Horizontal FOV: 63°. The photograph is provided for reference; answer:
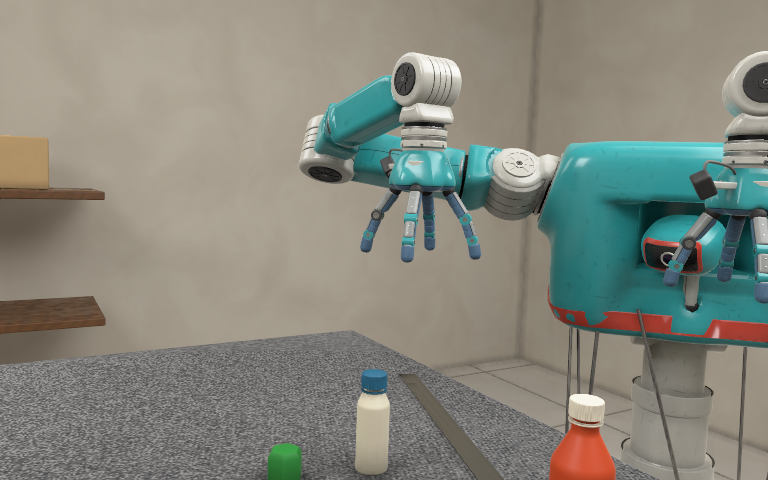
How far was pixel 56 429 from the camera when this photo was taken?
81.1 cm

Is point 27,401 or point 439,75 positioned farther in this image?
point 27,401

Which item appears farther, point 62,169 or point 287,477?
point 62,169

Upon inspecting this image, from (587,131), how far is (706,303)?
2.724m

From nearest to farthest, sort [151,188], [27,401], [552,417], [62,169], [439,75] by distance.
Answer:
[439,75] → [27,401] → [62,169] → [151,188] → [552,417]

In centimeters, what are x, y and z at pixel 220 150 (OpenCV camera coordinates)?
(-76.9, -42.1, 292.2)

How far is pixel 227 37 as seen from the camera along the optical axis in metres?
2.887

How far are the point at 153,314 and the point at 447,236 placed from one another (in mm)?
1668

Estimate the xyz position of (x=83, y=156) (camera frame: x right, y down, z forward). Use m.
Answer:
(-1.275, -0.354, 2.635)

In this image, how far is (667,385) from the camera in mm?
1014

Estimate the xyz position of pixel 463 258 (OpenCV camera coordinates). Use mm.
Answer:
(474, 110, 3704)

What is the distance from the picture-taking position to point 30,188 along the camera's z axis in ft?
6.999

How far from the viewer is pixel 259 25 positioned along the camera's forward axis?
9.700ft

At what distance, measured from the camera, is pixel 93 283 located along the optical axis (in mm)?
2703

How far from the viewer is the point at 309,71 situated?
310.5 centimetres

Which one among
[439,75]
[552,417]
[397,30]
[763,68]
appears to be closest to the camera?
[763,68]

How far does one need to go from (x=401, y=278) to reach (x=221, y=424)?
2.671 metres

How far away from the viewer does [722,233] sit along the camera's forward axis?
891mm

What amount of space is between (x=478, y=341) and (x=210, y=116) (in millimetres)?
2061

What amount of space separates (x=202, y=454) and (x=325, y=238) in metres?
2.500

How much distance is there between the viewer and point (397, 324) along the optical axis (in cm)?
351.5

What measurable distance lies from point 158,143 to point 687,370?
2413mm

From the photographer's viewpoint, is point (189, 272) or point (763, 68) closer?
point (763, 68)
